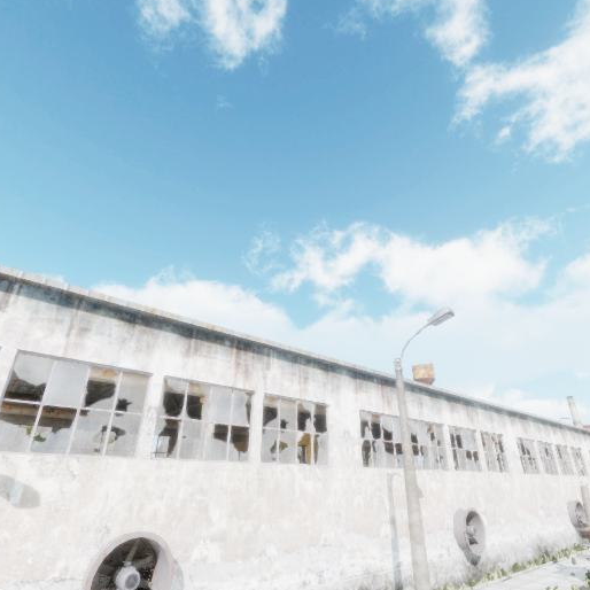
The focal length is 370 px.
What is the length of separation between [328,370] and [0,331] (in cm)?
1245

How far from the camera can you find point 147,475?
11.0 meters

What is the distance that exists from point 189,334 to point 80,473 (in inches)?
209

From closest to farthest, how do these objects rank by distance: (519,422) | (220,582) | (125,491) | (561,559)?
1. (125,491)
2. (220,582)
3. (561,559)
4. (519,422)

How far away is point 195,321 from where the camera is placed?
527 inches

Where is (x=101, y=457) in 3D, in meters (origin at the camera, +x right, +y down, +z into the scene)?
(-5.59, 4.77, 10.55)

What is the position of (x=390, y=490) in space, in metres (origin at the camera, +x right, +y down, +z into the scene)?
(4.61, 9.51, 17.29)

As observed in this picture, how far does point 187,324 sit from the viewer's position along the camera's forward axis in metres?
13.3

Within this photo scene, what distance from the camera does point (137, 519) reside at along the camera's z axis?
34.2 feet

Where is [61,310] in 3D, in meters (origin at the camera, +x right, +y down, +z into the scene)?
(-7.03, 0.54, 11.14)

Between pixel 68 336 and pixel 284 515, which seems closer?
pixel 68 336

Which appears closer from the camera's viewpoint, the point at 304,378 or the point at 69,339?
the point at 69,339

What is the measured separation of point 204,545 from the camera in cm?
1129

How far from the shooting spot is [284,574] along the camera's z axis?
12.6 m

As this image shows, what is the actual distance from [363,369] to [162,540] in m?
11.5

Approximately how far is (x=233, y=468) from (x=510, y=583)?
688 inches

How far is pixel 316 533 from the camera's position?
13930mm

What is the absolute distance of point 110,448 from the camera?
1303 inches

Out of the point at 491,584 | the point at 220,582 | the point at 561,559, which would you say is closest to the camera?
the point at 220,582

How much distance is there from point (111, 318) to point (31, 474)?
15.4 ft

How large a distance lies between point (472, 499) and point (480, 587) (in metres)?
4.39

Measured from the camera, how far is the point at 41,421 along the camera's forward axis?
24.5 metres

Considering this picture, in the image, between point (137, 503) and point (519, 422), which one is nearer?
point (137, 503)
